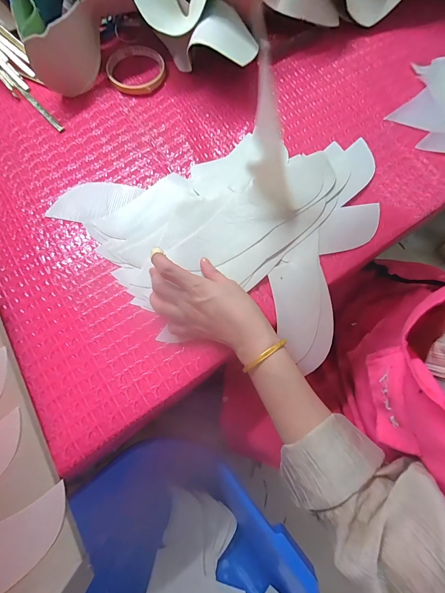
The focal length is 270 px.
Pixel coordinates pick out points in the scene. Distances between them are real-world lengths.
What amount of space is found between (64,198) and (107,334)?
194mm

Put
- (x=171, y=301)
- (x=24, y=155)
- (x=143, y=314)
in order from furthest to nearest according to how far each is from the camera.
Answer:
(x=24, y=155), (x=143, y=314), (x=171, y=301)

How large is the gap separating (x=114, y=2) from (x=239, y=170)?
11.79 inches

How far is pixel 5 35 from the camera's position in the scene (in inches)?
16.04

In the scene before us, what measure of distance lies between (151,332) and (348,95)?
45.6 cm

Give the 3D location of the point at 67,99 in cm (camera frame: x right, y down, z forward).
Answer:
(-22.9, -29.1, 40.2)

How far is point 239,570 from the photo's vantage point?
1.688 feet

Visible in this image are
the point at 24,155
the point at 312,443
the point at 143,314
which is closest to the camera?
the point at 312,443

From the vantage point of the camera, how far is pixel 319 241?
1.121 ft

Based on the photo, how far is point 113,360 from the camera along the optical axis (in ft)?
1.003

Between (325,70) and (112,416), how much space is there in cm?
57.2

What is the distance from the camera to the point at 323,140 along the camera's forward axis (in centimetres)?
39.3

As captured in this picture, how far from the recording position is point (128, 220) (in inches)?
13.40

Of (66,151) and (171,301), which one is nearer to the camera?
(171,301)

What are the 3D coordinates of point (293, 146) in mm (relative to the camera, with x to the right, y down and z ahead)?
(101, -214, 387)

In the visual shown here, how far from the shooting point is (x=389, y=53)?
0.439 metres

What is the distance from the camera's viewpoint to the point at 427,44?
1.456 feet

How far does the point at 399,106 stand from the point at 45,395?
1.994ft

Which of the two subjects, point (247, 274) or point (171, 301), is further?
point (247, 274)

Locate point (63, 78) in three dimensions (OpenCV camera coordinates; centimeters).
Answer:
(-22.3, -30.5, 38.2)

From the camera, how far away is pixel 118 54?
1.391 feet

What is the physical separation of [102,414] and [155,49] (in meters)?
0.539

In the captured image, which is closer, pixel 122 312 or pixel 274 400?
pixel 274 400
